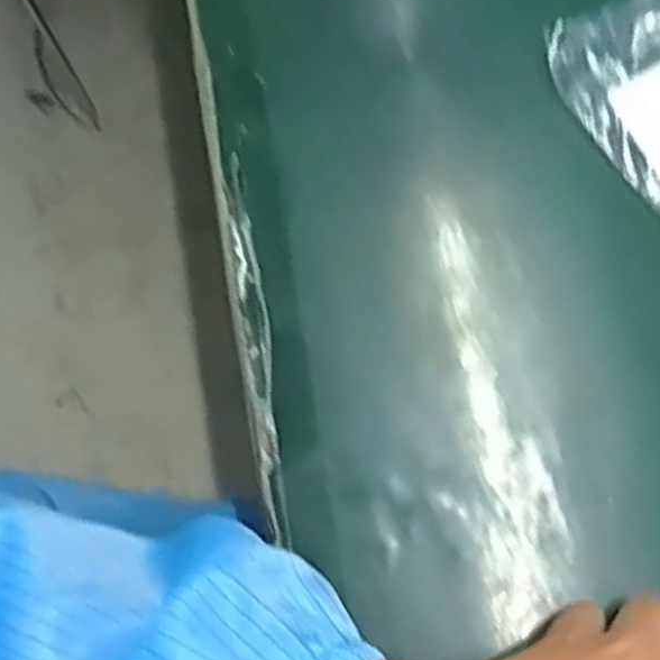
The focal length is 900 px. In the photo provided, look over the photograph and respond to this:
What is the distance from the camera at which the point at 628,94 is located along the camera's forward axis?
38.2 centimetres

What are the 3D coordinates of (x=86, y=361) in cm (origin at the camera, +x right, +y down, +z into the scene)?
(-29.9, 4.6, 115.2)

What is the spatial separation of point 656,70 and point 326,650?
27.9 centimetres

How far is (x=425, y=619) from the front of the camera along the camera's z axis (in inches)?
12.49

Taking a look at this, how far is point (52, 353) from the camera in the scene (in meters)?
1.149

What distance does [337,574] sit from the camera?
330 mm

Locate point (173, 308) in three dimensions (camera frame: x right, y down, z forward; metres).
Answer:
(-0.194, -0.022, 1.170)

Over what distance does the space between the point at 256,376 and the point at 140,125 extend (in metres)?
0.934

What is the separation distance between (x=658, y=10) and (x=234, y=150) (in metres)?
0.186

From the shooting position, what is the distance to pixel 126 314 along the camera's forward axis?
1.168 meters

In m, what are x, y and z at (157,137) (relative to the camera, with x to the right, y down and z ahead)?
(-0.216, -0.238, 1.217)

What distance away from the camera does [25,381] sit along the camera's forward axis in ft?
3.720

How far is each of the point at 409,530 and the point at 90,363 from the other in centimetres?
88.6

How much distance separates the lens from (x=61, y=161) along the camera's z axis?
1.240m

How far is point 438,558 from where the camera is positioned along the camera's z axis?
1.064ft

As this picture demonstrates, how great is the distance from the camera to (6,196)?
123.4 cm
